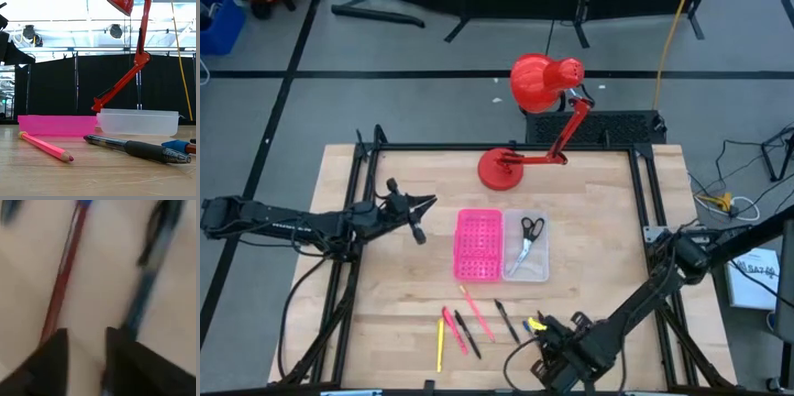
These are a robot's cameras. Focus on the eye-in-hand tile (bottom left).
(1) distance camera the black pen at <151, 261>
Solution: 6.4 inches
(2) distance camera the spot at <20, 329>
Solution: 6.5 inches
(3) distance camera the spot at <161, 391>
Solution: 2.5 inches
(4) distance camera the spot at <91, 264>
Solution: 6.3 inches
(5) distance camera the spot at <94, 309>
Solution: 6.5 inches
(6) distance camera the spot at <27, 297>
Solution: 6.4 inches
